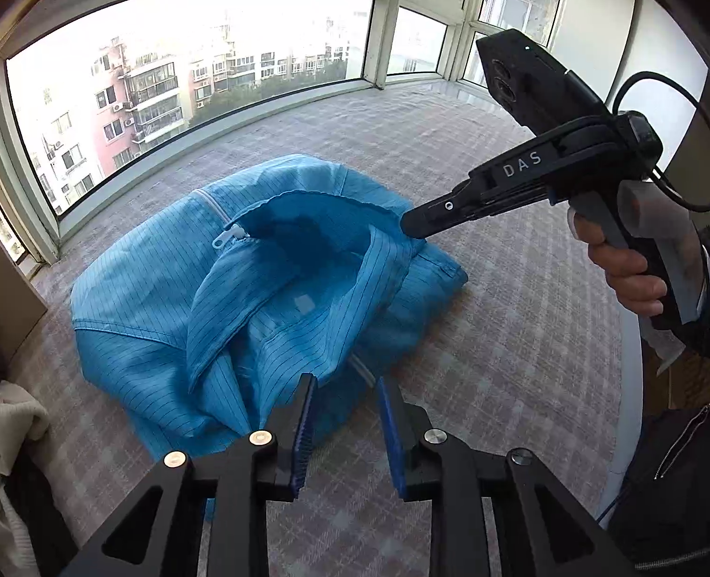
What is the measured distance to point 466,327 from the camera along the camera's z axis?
0.651ft

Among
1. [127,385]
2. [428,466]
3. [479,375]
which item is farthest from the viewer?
[479,375]

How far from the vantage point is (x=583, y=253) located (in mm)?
289

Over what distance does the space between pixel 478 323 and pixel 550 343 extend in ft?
0.242

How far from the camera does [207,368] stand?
5.45 inches

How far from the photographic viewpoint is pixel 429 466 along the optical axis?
59 mm

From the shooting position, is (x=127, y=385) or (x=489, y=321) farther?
(x=489, y=321)

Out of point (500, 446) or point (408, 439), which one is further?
point (500, 446)

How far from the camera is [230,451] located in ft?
0.189

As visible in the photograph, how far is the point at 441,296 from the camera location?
201 millimetres

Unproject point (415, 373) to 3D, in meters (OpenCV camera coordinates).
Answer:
(0.038, 0.053, 0.174)

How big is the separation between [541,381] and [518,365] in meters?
0.025

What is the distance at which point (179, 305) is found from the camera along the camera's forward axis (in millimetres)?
158

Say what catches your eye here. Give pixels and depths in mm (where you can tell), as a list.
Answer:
- checked tabletop cover (518,363): 185 mm
- curved window (189,81)
- blue pinstriped garment (132,307)
- small pale label (304,303)

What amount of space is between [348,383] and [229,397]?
65 mm

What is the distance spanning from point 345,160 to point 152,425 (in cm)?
35.9

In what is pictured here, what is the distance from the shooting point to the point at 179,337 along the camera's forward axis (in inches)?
5.83

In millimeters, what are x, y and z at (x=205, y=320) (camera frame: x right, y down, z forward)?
(-83, 17, 146)
